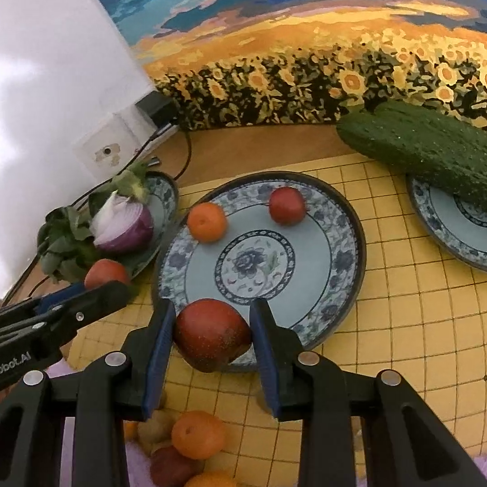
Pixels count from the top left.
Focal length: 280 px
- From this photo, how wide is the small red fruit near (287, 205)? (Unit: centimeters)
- 2.9 cm wide.
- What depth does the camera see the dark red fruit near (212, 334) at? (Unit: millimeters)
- Its depth is about 102 mm.
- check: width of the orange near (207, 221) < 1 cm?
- No
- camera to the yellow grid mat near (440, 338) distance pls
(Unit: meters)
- Approximately 0.125 m.
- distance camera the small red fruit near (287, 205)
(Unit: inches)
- Close to 8.2 in.
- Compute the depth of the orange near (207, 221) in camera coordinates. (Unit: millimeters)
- That's 234 mm.
